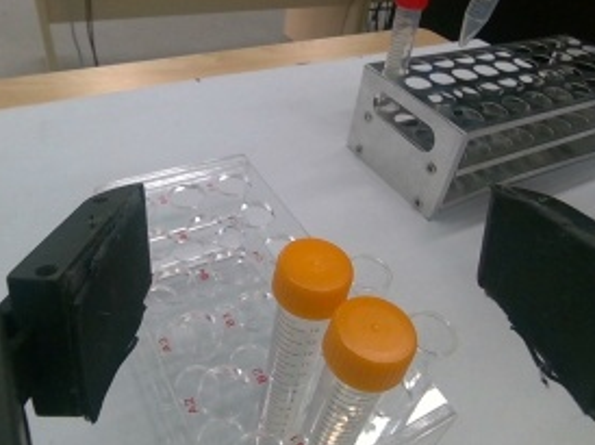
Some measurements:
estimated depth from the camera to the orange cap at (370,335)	4.3 inches
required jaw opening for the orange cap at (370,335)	0.8 inches
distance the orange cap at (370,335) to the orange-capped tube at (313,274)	0.8 inches
